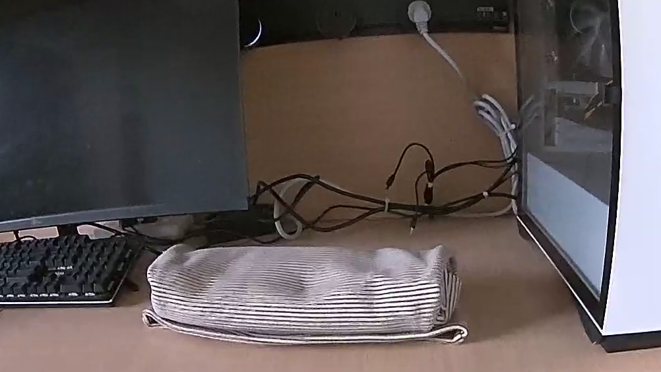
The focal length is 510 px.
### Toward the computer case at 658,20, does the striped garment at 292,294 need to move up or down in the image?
up

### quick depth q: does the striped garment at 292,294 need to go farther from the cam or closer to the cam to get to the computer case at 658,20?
closer

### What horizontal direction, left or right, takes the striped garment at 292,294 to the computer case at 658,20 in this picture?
right

